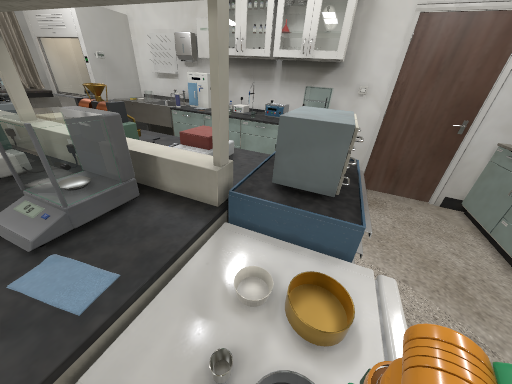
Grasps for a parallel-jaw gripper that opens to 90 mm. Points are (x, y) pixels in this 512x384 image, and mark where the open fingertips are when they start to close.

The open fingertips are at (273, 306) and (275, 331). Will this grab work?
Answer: No

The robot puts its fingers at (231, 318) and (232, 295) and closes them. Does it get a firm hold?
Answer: No

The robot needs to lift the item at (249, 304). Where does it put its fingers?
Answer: [[252, 316], [254, 296]]

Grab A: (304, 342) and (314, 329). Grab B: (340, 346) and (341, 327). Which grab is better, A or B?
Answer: A

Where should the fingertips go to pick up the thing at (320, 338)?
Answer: [[310, 349], [317, 327]]

